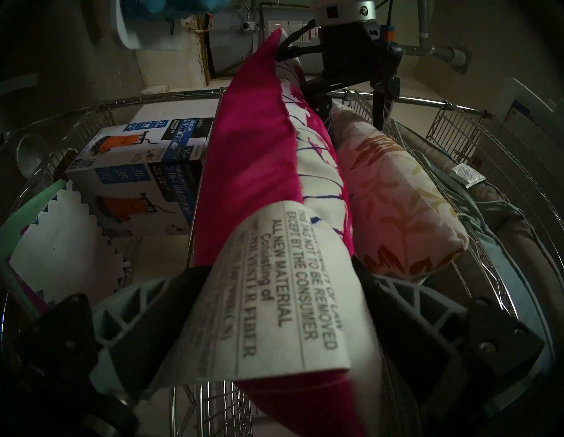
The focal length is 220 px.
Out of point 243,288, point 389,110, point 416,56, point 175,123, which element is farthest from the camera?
point 416,56

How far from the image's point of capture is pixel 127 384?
1.92 inches

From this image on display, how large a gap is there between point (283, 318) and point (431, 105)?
0.855m

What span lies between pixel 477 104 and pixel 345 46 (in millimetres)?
2508

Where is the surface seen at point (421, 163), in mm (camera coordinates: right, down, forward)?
(258, -91, 365)

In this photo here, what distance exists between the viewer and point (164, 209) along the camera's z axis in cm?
49.7

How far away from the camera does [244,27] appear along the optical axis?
1.554 metres

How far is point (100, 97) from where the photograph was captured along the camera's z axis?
1133 mm

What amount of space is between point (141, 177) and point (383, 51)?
18.57 inches

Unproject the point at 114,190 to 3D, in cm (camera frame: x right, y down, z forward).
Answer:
(-37.1, -5.2, 43.9)

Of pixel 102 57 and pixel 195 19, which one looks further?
pixel 195 19

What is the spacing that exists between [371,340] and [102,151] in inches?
23.59

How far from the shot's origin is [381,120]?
31.7 cm

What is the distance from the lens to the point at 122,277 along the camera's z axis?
0.530 meters

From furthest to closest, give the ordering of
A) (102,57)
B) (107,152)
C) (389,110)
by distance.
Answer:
(102,57) → (107,152) → (389,110)

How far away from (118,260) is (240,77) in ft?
1.824

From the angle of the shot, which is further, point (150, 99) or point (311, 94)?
point (150, 99)

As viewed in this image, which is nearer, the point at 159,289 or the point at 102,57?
the point at 159,289

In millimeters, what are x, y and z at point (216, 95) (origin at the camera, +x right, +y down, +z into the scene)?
(-171, -321, 558)

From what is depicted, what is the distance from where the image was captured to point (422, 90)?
2.179 meters

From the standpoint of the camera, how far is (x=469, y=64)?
164.8 centimetres

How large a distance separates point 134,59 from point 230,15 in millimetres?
876

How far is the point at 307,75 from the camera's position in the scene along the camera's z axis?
2081 millimetres
